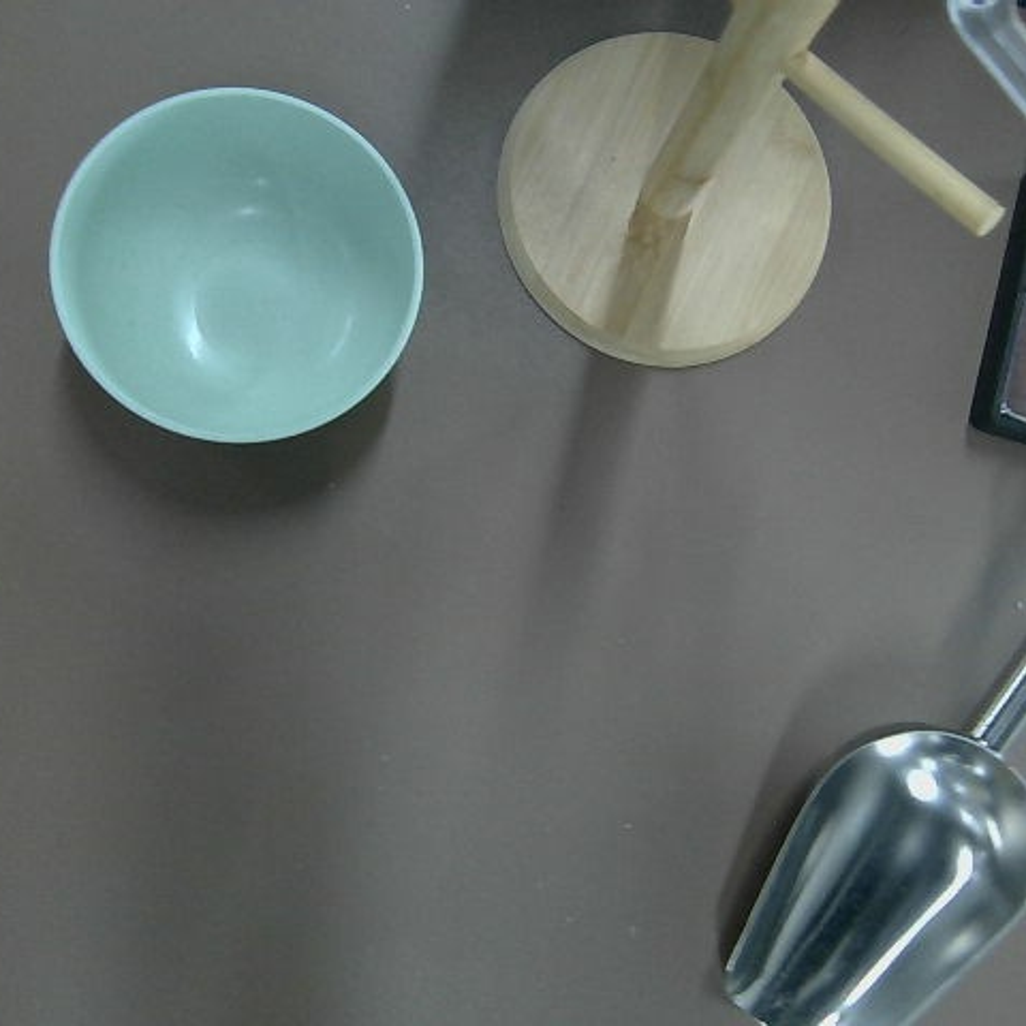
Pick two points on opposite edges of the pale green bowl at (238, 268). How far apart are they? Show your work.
Actual span ≈ 13.3 cm
Edge pixels: (110, 392), (362, 139)
Span in pixels = √((362 − 110)² + (392 − 139)²) = 357 px
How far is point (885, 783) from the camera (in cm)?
40.7
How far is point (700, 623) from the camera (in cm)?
42.7
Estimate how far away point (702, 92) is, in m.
0.340
